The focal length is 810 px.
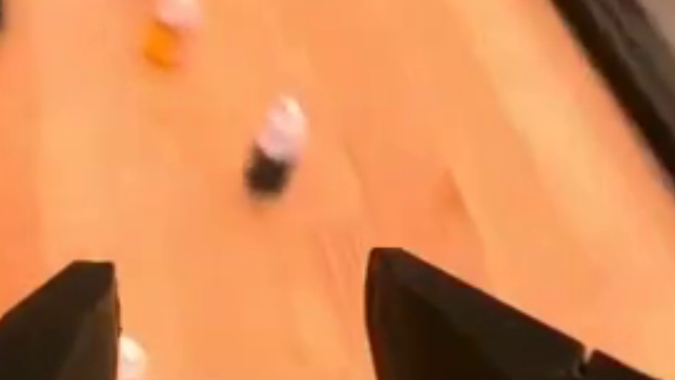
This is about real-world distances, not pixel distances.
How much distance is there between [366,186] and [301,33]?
97 mm

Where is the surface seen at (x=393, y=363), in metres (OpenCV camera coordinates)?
(0.006, 0.020, 0.101)

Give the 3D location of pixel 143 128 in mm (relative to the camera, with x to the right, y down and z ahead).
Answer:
(-87, -27, 356)

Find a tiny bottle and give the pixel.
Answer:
(128, 376)

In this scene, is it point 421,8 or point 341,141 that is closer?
point 341,141

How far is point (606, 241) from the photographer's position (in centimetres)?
39.3

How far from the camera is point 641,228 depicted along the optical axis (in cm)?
40.4

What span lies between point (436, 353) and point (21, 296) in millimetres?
240

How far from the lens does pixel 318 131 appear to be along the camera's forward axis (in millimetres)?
385

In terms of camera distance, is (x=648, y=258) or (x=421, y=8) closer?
(x=648, y=258)

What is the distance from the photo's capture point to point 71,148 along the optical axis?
33.8 centimetres

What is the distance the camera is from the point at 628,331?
0.366 metres

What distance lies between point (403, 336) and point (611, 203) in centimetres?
33.2

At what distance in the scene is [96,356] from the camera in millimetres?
80

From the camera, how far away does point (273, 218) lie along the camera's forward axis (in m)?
0.348

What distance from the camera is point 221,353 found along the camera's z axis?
0.997 feet

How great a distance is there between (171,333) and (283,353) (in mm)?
43

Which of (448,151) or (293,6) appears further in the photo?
(293,6)
